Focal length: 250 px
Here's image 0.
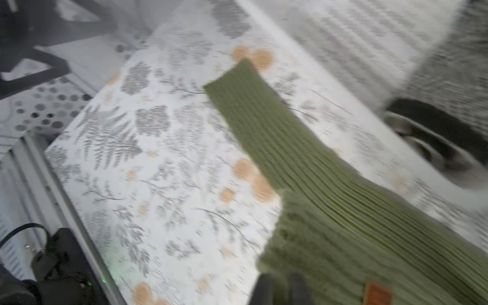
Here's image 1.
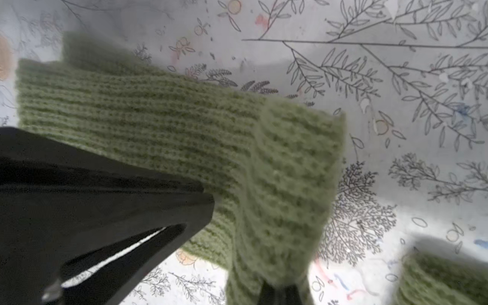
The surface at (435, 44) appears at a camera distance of 4 inches.
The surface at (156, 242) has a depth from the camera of 5 inches.
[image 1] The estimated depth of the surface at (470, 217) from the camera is 5 inches.
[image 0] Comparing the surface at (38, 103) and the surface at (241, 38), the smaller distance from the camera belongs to the surface at (241, 38).
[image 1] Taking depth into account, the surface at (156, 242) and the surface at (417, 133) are 5 inches apart.
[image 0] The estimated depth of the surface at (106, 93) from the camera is 19 inches.
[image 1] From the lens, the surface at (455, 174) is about 5 inches away.
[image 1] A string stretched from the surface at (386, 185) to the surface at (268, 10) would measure 5 inches.
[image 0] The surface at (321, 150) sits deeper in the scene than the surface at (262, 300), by 9 inches.
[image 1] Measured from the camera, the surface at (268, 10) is 6 inches away.
